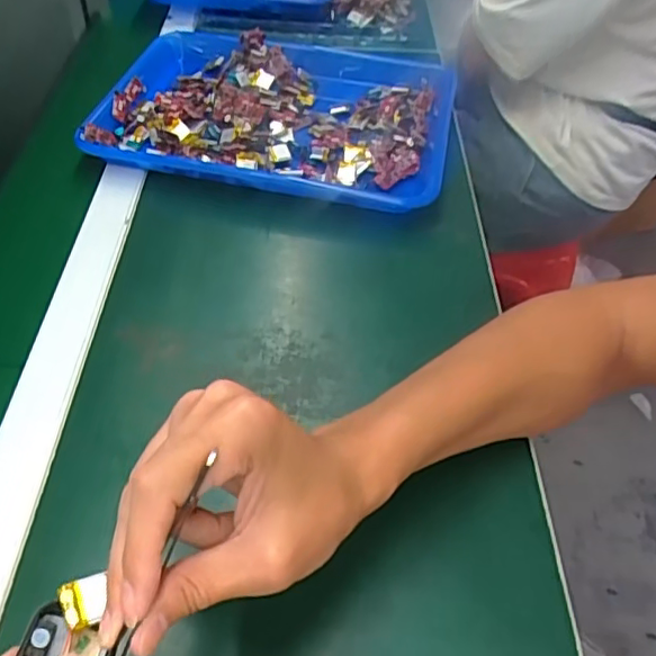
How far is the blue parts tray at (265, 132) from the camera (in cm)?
65.5
